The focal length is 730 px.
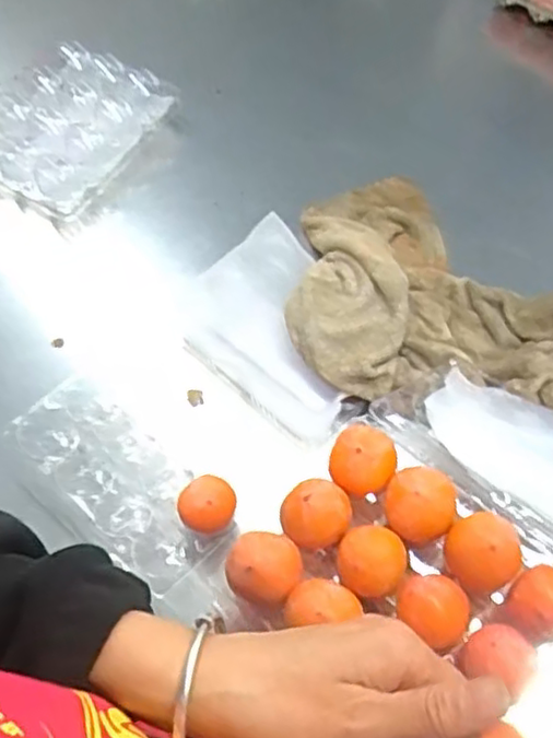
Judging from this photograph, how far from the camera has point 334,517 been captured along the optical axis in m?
0.444

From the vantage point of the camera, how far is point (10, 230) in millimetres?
781

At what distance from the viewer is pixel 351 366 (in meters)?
0.615

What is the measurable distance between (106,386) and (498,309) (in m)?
0.361

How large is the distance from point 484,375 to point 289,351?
0.566 feet

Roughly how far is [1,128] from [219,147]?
0.728 ft

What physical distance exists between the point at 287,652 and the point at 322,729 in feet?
0.111

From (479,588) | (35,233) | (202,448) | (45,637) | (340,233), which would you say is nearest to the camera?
(45,637)

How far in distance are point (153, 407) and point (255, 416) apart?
9.1cm

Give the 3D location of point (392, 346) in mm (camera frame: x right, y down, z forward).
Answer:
(98, -19, 614)

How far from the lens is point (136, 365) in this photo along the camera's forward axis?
2.191ft

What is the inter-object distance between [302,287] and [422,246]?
0.151 meters

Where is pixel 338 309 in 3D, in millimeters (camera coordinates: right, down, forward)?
(54, -50, 639)

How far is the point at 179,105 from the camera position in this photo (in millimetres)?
833

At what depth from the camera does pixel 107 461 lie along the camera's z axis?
62.1 centimetres

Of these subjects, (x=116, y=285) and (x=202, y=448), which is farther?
(x=116, y=285)

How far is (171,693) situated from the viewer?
0.948 feet

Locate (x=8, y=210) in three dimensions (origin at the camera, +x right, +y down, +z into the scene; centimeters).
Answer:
(-27.8, -16.3, 79.5)

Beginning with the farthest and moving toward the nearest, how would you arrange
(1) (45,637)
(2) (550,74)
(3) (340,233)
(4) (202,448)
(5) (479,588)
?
1. (2) (550,74)
2. (3) (340,233)
3. (4) (202,448)
4. (5) (479,588)
5. (1) (45,637)

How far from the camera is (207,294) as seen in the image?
0.681 meters

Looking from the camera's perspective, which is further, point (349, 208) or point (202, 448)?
point (349, 208)

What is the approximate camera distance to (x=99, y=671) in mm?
295
